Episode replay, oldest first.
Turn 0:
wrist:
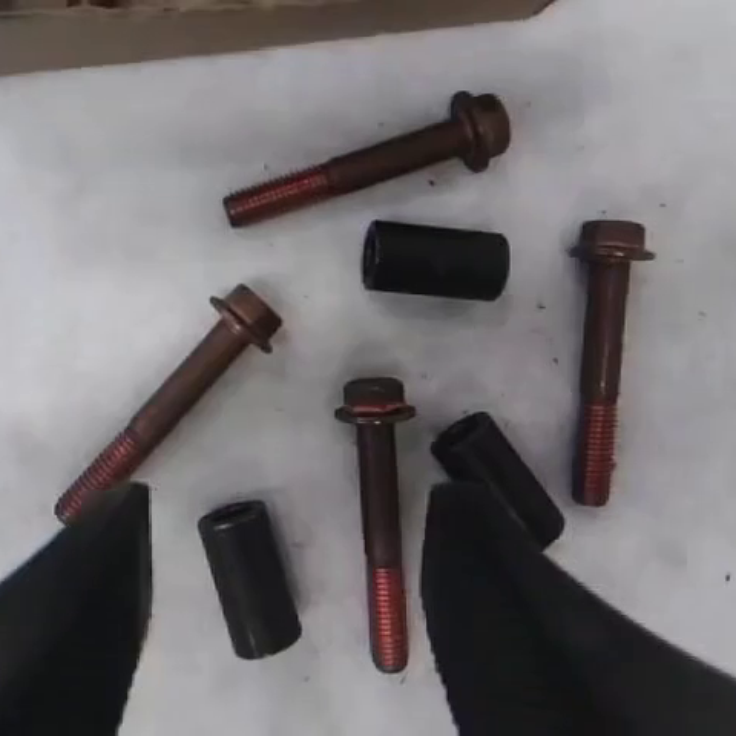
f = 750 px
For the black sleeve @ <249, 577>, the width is 0.7 in.
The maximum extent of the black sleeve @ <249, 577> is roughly 1.4 in.
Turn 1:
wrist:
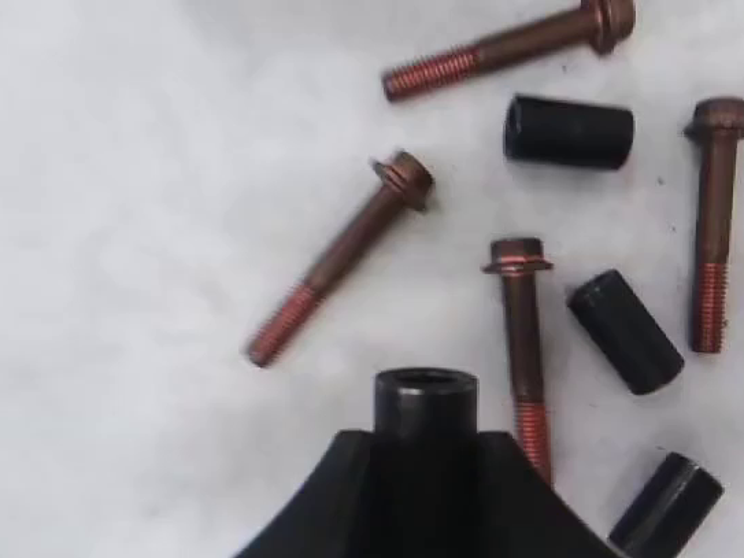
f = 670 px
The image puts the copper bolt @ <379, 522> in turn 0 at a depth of 7.5 in.
